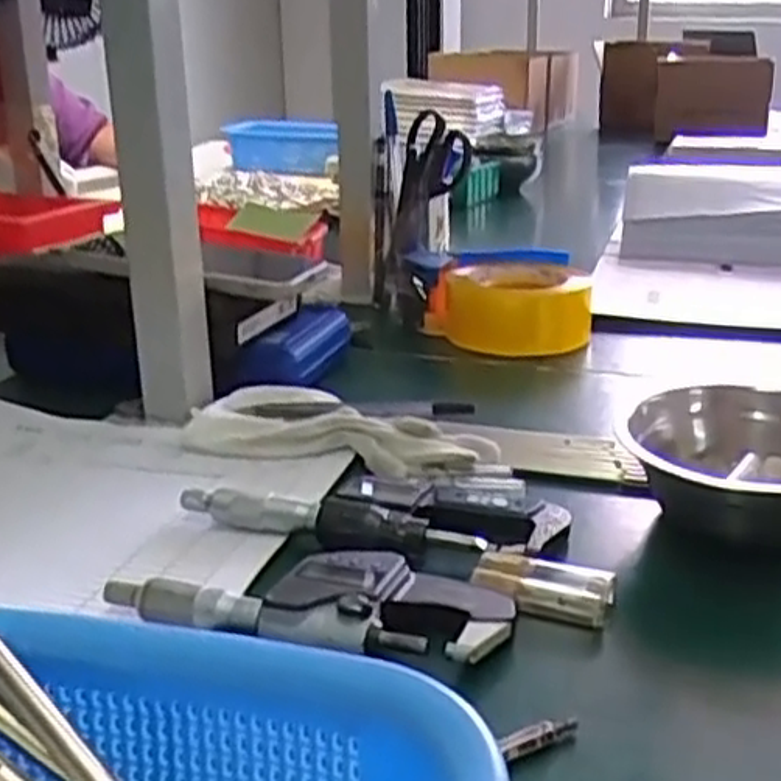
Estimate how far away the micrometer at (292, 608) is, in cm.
39.3
